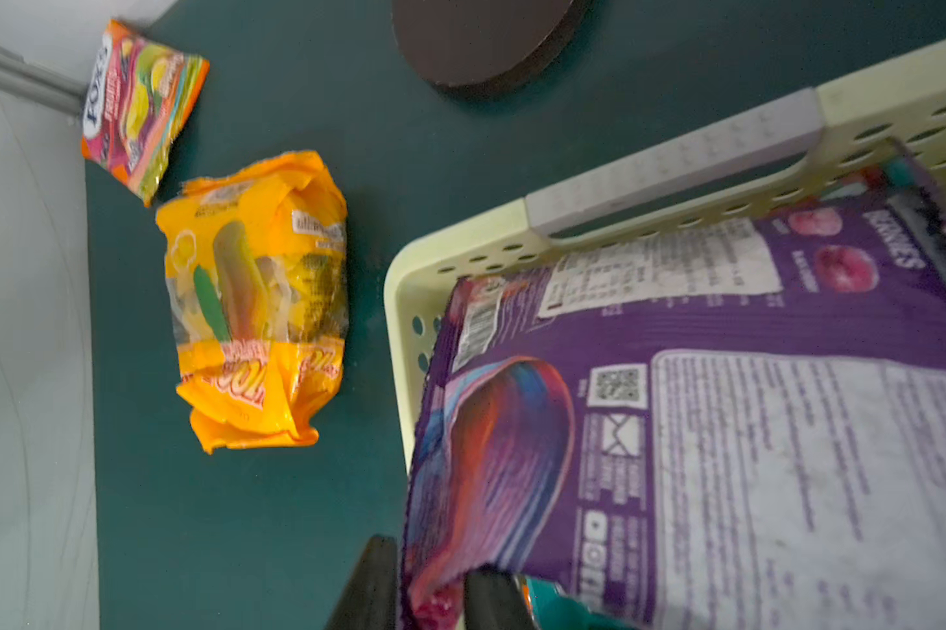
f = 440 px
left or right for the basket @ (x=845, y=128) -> Right.
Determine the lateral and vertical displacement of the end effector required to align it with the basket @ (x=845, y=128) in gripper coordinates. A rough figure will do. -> 11 centimeters right and 8 centimeters up.
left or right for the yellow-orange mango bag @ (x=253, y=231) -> Left.
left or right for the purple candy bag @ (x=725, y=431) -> Right.
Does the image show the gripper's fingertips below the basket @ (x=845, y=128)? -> Yes.
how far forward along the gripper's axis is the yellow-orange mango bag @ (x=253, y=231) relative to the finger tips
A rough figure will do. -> 19 centimeters.
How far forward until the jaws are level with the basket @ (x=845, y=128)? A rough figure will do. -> 6 centimeters.
